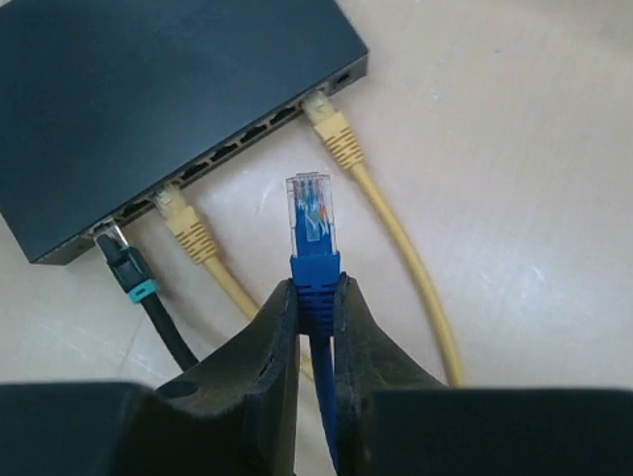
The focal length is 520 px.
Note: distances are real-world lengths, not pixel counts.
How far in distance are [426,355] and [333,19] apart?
0.142 m

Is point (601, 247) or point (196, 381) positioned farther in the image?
point (601, 247)

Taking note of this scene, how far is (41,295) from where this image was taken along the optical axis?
0.227m

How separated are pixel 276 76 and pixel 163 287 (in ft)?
0.329

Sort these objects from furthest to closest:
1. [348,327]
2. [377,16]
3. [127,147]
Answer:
[377,16] → [127,147] → [348,327]

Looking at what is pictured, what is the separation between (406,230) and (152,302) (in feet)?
0.353

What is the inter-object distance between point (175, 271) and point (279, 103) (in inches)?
3.30

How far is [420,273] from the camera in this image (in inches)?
8.43

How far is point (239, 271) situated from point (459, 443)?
19.7 centimetres

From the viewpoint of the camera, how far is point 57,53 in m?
0.210

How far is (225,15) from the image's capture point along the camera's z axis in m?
0.208

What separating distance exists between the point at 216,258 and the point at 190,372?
0.131 meters

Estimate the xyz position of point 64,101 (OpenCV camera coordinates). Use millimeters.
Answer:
(-100, -54, 208)

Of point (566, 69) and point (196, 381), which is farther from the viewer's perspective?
point (566, 69)

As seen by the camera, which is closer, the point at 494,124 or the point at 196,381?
the point at 196,381

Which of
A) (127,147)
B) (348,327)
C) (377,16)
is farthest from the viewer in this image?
(377,16)

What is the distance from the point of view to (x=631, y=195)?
0.219 metres

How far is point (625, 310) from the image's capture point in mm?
215

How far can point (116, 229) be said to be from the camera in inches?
8.32

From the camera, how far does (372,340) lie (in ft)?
0.317

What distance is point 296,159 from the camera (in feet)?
0.744

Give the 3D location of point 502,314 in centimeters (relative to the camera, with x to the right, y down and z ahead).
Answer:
(7.9, 3.2, 21.8)

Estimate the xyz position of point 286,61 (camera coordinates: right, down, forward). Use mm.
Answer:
(-12, -70, 205)
